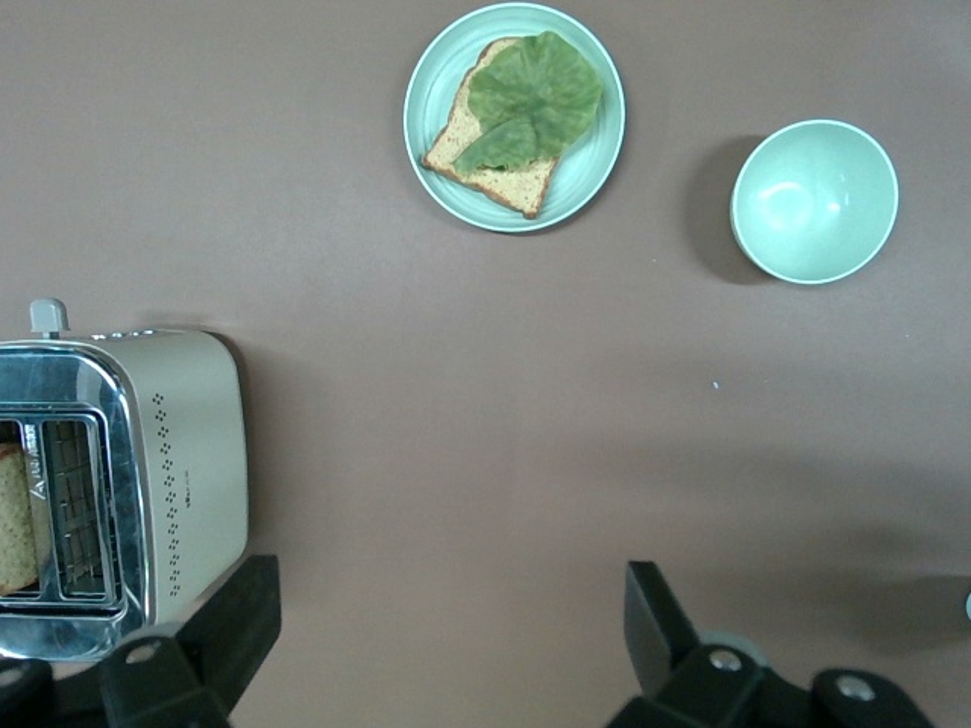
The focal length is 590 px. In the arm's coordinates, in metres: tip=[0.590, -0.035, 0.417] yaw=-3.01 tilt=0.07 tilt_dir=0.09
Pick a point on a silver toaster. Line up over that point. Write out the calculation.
Silver toaster: at (123, 420)
Spot straight below the gripper: (508, 396)
Gap right in the picture ≈ -0.276 m
Gap up in the picture ≈ 0.008 m, ignoring height (the point only appears below the landing spot because of the viewpoint)
Picture right, in the arm's axes = (cos(yaw), sin(yaw)) = (cos(-3.01), sin(-3.01)) = (-0.991, -0.131)
Picture up, in the arm's axes = (-sin(yaw), cos(yaw)) = (0.131, -0.991)
Move = gap right * picture right + gap up * picture up = -0.276 * (-0.991, -0.131) + 0.008 * (0.131, -0.991) = (0.275, 0.028) m
New position = tip + move = (0.590, -0.035) + (0.275, 0.028) = (0.865, -0.007) m
Distance to move = sqrt(0.275^2 + 0.028^2) = 0.276 m
Already lined up (within 0.02 m)? 0.276 >= 0.02, so no
